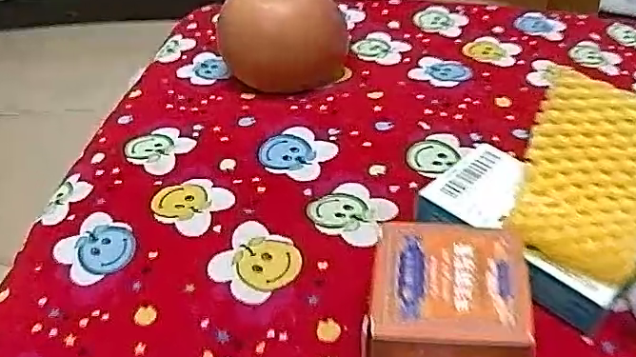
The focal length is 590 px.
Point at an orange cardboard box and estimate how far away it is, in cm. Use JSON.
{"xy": [449, 301], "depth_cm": 17.2}
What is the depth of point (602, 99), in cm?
22.9
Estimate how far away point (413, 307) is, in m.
0.170
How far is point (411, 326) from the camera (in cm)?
16.5
